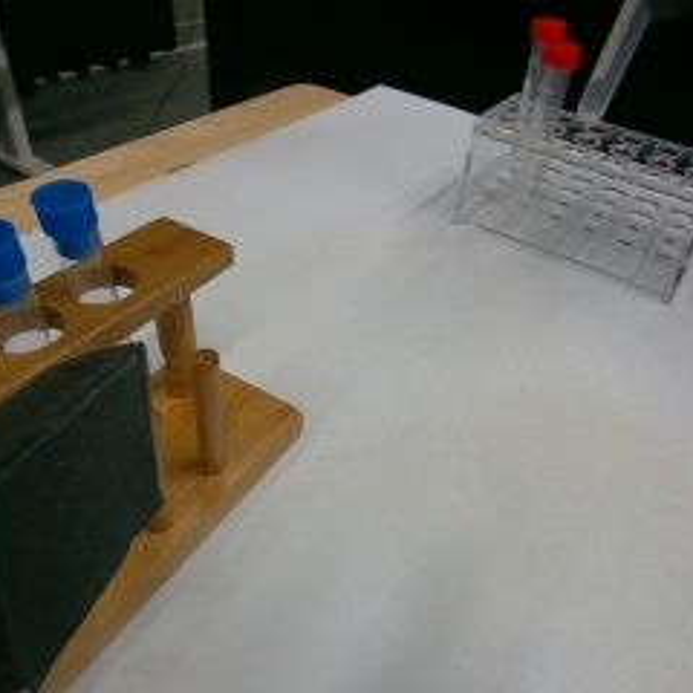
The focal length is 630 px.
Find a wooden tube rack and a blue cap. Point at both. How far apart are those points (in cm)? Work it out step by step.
Wooden tube rack: pixel (166, 258), depth ≈ 22.1 cm
Blue cap: pixel (62, 203), depth ≈ 17.8 cm
Difference in the image plane ≈ 1.7 cm
Depth difference = 22.1 − 17.8 = 4.3 cm
Total distance = √(difference in the image plane² + depth difference²) = √(1.7² + 4.3²) = 4.6 cm
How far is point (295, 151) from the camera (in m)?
0.505
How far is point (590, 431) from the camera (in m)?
0.301
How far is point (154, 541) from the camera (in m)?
0.215
